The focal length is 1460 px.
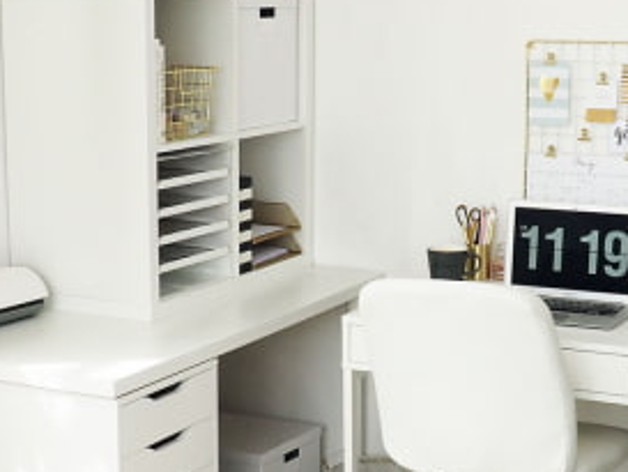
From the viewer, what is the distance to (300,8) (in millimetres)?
3739

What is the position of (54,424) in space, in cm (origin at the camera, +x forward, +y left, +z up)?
(284, 50, -36)

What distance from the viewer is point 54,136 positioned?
10.7 feet

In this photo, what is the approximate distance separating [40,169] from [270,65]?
2.12 feet

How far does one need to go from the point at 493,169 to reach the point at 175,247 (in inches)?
31.6

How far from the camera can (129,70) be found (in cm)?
313

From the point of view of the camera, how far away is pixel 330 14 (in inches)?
147

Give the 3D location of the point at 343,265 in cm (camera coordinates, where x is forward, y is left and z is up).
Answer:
(385, -8, -8)

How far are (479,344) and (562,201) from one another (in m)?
0.86

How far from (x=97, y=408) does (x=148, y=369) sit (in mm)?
126

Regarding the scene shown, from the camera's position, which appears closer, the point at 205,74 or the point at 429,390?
the point at 429,390

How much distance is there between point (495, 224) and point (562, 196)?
185 millimetres

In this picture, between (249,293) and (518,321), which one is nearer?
(518,321)

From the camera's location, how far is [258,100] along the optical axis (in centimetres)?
356

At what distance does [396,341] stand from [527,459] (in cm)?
35

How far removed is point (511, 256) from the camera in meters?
3.39

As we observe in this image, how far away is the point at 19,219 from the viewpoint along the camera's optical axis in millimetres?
3352

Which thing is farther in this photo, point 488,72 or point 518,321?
point 488,72

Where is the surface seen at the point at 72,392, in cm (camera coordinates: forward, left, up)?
(281, 46, -30)

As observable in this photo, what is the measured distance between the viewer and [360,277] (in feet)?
12.2

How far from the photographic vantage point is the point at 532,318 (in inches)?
107
